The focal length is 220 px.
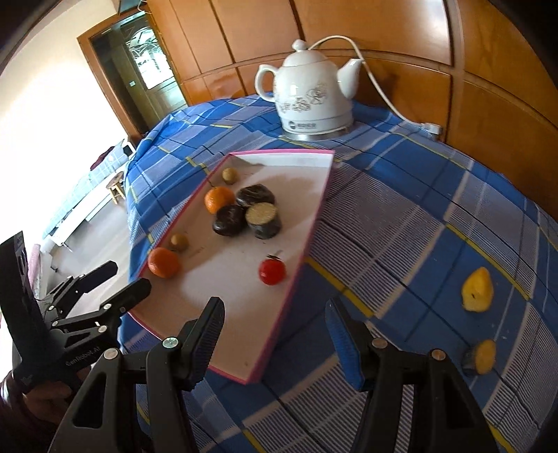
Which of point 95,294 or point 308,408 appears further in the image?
point 95,294

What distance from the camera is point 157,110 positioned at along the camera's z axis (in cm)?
319.2

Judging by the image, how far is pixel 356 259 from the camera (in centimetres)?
20.5

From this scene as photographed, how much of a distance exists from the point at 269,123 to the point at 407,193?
36.0 cm

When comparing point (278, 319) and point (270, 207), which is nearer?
point (278, 319)

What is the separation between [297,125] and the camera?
0.353 m

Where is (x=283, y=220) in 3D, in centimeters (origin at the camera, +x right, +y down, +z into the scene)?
(1.1, -2.7, 25.7)

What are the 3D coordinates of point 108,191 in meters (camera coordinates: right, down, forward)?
(-1.792, -0.562, 1.760)

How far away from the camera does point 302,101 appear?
305mm

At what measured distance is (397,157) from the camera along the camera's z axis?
28.1 centimetres

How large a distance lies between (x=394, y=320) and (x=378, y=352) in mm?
118

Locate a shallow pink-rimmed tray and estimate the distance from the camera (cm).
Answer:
(296, 275), 18.3 cm

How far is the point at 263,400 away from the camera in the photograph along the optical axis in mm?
146

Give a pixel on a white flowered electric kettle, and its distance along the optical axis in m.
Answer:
[310, 99], 0.298 m

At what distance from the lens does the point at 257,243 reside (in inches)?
9.71

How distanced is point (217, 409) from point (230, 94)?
1.083m

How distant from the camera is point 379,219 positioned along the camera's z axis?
228 millimetres

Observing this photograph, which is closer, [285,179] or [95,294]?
[285,179]

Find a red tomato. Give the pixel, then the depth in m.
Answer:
(272, 271), 0.195 m

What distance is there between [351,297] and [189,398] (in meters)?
0.190

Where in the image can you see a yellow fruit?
(478, 290)
